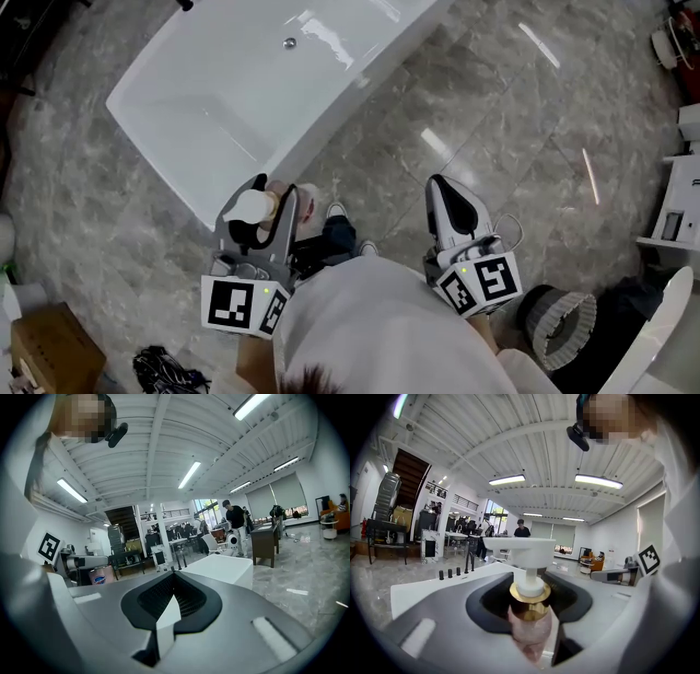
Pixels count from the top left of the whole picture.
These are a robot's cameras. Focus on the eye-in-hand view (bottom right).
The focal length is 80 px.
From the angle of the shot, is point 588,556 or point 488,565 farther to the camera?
point 588,556

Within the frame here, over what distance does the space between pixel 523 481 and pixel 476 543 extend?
2.907 meters

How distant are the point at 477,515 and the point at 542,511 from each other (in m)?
4.106

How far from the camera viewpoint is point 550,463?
5.004 feet

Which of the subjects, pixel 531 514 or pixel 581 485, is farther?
pixel 531 514

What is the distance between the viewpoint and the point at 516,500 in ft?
13.306

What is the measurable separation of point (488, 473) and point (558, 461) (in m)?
2.034

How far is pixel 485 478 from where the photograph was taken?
7.497 ft

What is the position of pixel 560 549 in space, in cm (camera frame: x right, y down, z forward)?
(213.0, 103.8, 503.6)

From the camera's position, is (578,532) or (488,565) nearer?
(488,565)

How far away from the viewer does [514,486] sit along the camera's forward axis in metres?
2.808

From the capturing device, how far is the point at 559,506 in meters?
3.741

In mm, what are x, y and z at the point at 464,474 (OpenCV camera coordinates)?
(-2144, -2026, 2050)

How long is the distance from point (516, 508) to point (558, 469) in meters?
3.504

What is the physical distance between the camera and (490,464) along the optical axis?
5.713ft

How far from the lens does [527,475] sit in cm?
208.7

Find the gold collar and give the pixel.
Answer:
(529, 596)

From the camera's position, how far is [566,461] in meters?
1.350
